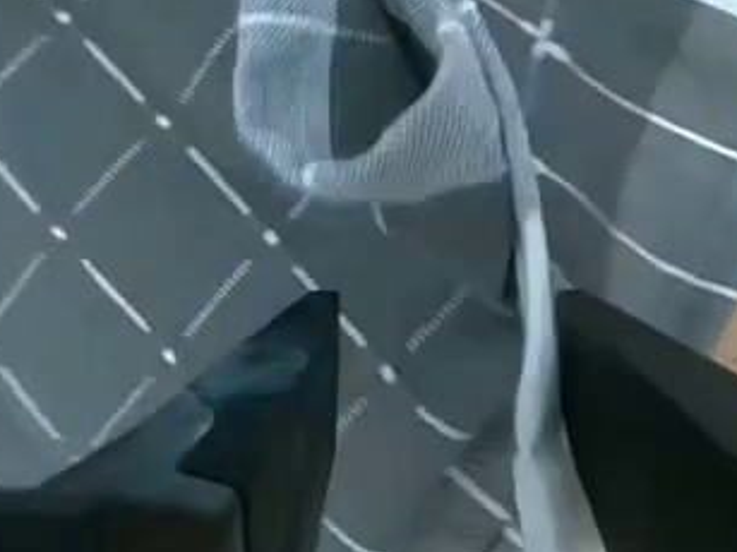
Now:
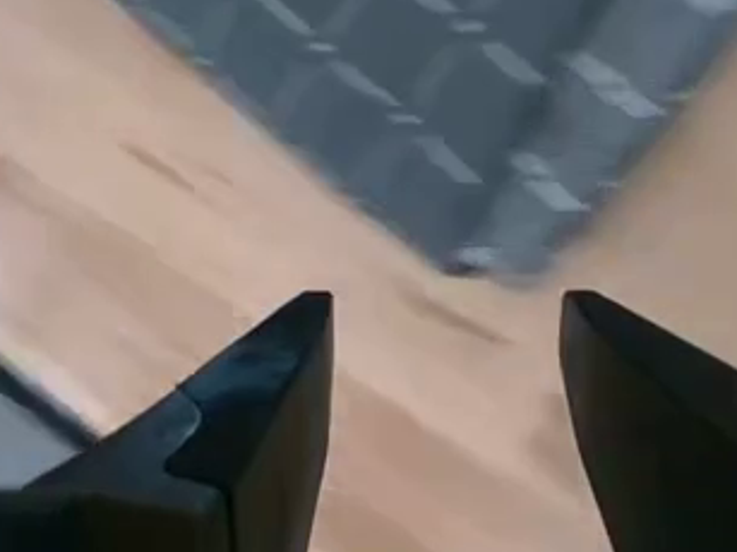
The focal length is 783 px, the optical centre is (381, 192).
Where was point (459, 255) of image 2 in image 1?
out of view
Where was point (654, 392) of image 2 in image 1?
on the gripper
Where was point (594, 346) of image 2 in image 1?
on the gripper
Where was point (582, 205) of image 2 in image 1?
out of view
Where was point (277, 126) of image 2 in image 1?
out of view
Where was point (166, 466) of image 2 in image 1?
on the gripper
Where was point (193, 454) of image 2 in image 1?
on the gripper
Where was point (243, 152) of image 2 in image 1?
out of view
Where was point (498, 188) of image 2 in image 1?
out of view
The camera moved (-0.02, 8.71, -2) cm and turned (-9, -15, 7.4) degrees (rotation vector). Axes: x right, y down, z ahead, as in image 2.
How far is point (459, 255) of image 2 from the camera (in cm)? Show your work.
Match in image 1: out of view, so can't triangulate
Estimated depth ≈ 22.3 cm
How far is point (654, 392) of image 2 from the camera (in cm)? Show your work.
Match in image 1: it moves with the camera, so can't triangulate
Estimated depth ≈ 8.1 cm
